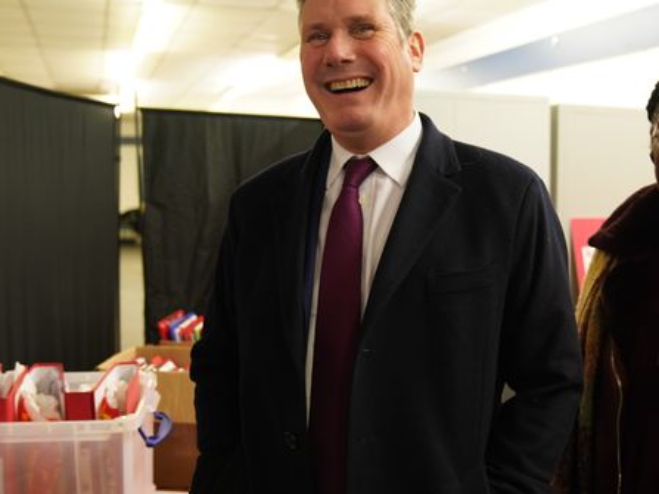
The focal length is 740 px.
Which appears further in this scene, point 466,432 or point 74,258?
point 74,258

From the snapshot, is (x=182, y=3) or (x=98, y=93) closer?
(x=182, y=3)

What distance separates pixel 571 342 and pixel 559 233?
180mm

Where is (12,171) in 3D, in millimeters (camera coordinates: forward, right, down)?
(2631, -1050, -251)

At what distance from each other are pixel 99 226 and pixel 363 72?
95.6 inches

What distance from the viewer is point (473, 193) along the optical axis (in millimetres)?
1132

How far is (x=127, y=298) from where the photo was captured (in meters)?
9.50

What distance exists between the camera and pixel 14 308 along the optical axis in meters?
2.69

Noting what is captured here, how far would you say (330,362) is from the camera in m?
1.11

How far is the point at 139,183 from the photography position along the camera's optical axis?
3441 mm

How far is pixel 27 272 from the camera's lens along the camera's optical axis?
109 inches

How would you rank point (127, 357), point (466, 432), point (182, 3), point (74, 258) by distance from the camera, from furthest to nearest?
point (182, 3) → point (74, 258) → point (127, 357) → point (466, 432)

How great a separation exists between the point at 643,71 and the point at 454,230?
4123mm

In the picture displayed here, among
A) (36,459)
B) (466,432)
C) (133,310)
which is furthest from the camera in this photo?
(133,310)

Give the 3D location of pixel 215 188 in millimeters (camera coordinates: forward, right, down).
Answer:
(3476, -511, -270)

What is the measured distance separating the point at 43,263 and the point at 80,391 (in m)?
1.41

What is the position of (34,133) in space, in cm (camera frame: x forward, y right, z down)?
(278, -104, -40)

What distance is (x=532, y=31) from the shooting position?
19.9 ft

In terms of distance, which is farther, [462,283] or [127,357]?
[127,357]

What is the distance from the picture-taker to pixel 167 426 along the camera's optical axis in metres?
1.79

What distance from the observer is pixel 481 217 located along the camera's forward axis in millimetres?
1112

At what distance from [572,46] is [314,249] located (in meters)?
4.85

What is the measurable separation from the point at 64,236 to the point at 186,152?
0.68 meters
